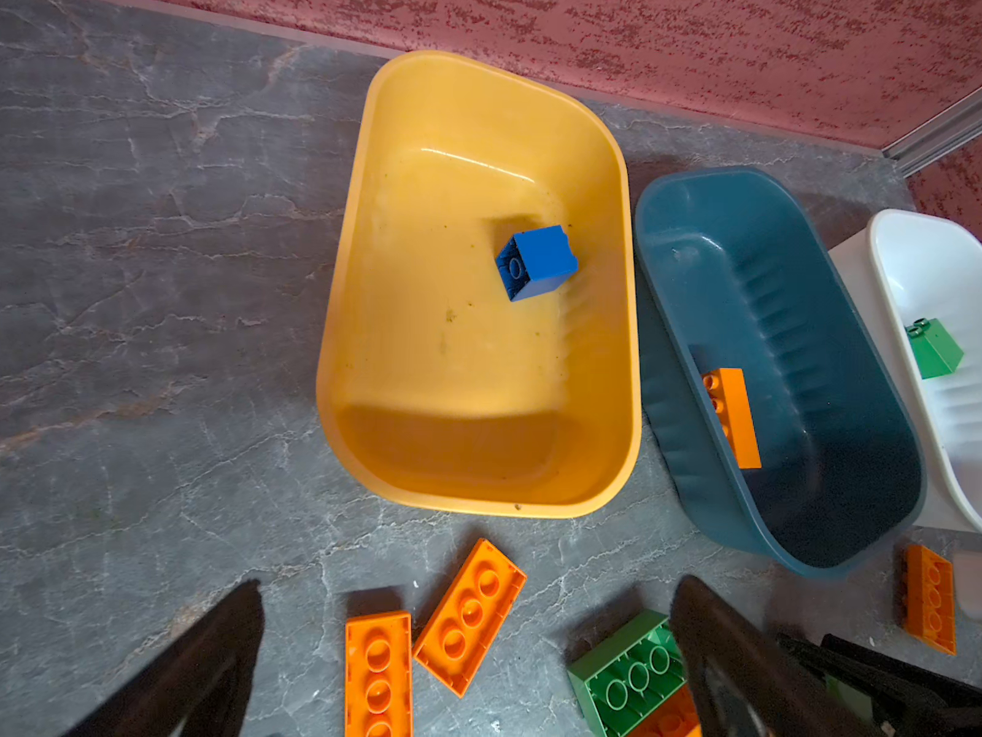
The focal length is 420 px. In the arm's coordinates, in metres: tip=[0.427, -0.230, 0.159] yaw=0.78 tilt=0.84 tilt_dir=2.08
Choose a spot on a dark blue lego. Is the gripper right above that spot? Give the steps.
Dark blue lego: pixel (536, 262)
Where the gripper would land: (389, 555)
Error right in the image ≈ 0.078 m
Error up in the image ≈ 0.162 m
Image right, in the arm's axes = (cos(yaw), sin(yaw)) = (cos(0.78), sin(0.78)) = (0.711, 0.703)
Image up, in the arm's axes = (-sin(yaw), cos(yaw)) = (-0.703, 0.711)
Move = error right * image right + error up * image up = 0.078 * (0.711, 0.703) + 0.162 * (-0.703, 0.711) = (-0.058, 0.170) m
Target = tip + move = (0.427, -0.230) + (-0.058, 0.170) = (0.369, -0.060) m
Distance to move = sqrt((-0.058)^2 + 0.170^2) = 0.180 m
Lined up (within 0.02 m)? 0.180 >= 0.02, so no
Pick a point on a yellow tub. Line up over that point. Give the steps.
Yellow tub: pixel (479, 395)
Where the gripper would land: (389, 555)
Error right in the image ≈ 0.050 m
Error up in the image ≈ 0.087 m
Image right, in the arm's axes = (cos(yaw), sin(yaw)) = (cos(0.78), sin(0.78)) = (0.711, 0.703)
Image up, in the arm's axes = (-sin(yaw), cos(yaw)) = (-0.703, 0.711)
Move = error right * image right + error up * image up = 0.050 * (0.711, 0.703) + 0.087 * (-0.703, 0.711) = (-0.026, 0.097) m
Target = tip + move = (0.427, -0.230) + (-0.026, 0.097) = (0.401, -0.133) m
Distance to move = sqrt((-0.026)^2 + 0.097^2) = 0.100 m
Lined up before moving (within 0.02 m)? 0.100 >= 0.02, so no
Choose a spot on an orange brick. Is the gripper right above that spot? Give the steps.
Orange brick: pixel (928, 572)
Where the gripper would land: (389, 555)
Error right in the image ≈ 0.412 m
Error up in the image ≈ -0.023 m
Image right, in the arm's axes = (cos(yaw), sin(yaw)) = (cos(0.78), sin(0.78)) = (0.711, 0.703)
Image up, in the arm's axes = (-sin(yaw), cos(yaw)) = (-0.703, 0.711)
Move = error right * image right + error up * image up = 0.412 * (0.711, 0.703) + (-0.023) * (-0.703, 0.711) = (0.309, 0.273) m
Target = tip + move = (0.427, -0.230) + (0.309, 0.273) = (0.736, 0.043) m
Distance to move = sqrt(0.309^2 + 0.273^2) = 0.412 m
Lined up (within 0.02 m)? 0.412 >= 0.02, so no
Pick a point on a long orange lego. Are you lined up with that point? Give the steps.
Long orange lego: pixel (462, 627)
Where the gripper would land: (389, 555)
Error right in the image ≈ 0.038 m
Error up in the image ≈ -0.034 m
Image right, in the arm's axes = (cos(yaw), sin(yaw)) = (cos(0.78), sin(0.78)) = (0.711, 0.703)
Image up, in the arm's axes = (-sin(yaw), cos(yaw)) = (-0.703, 0.711)
Move = error right * image right + error up * image up = 0.038 * (0.711, 0.703) + (-0.034) * (-0.703, 0.711) = (0.051, 0.003) m
Target = tip + move = (0.427, -0.230) + (0.051, 0.003) = (0.478, -0.227) m
Distance to move = sqrt(0.051^2 + 0.003^2) = 0.051 m
Lined up (within 0.02 m)? 0.051 >= 0.02, so no
